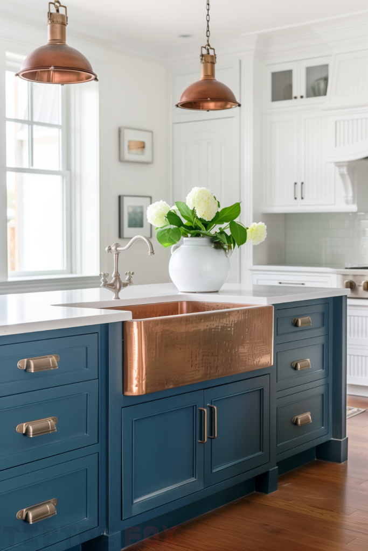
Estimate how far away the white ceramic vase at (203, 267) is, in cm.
308.0
